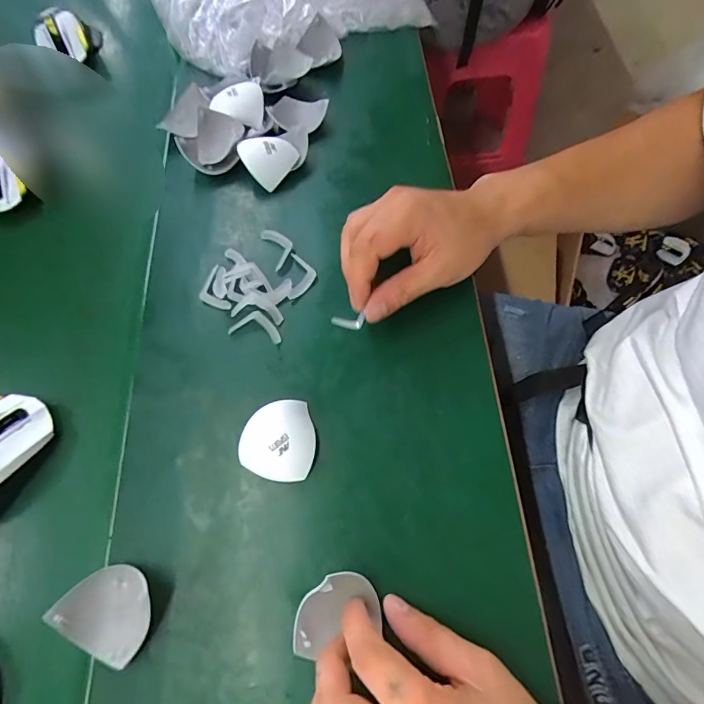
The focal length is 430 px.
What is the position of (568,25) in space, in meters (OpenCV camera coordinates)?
(0.754, -1.135, 1.480)

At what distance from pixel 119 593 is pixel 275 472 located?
0.128 metres

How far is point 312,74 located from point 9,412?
1.460 feet

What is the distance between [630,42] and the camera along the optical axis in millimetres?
1544

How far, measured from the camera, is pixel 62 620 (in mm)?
274

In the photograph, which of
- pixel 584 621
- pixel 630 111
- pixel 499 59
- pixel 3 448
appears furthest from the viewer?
pixel 630 111

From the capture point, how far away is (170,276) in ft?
1.325

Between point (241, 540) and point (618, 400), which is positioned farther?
point (618, 400)

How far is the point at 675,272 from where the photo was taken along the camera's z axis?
3.475ft

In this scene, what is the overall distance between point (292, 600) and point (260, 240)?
12.01 inches

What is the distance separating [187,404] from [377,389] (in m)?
0.157

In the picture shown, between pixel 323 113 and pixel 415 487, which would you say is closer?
pixel 415 487

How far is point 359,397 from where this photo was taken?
1.140 feet

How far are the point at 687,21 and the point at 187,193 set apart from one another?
2.019m

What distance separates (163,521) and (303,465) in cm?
11.1

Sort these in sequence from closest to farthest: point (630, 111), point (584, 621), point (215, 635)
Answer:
point (215, 635) < point (584, 621) < point (630, 111)

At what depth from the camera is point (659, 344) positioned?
0.329m

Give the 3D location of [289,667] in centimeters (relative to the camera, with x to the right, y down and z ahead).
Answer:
(-4.1, 20.6, 27.8)

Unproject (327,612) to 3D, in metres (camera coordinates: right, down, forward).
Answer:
(-0.016, 0.172, 0.281)

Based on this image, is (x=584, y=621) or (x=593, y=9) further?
(x=593, y=9)

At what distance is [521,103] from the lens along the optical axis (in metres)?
1.008

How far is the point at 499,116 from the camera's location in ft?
4.515

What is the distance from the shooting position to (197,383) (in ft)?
1.165
